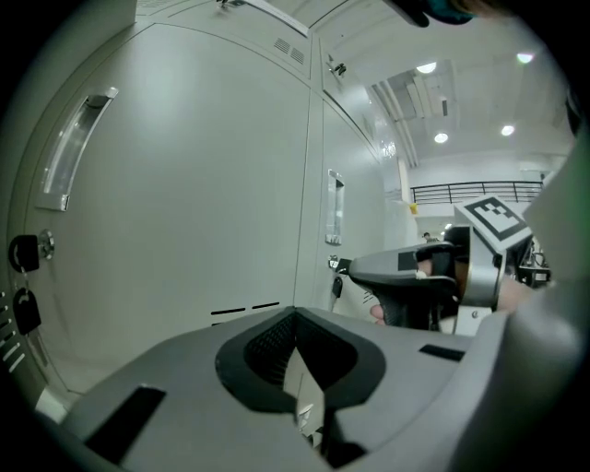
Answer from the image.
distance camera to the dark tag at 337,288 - 200 millimetres
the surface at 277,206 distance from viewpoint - 132 millimetres
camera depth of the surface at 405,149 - 3988 millimetres
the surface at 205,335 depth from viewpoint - 60 millimetres
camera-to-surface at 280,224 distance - 135 millimetres
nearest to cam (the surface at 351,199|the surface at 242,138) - The surface at 242,138
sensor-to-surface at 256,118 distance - 113 millimetres
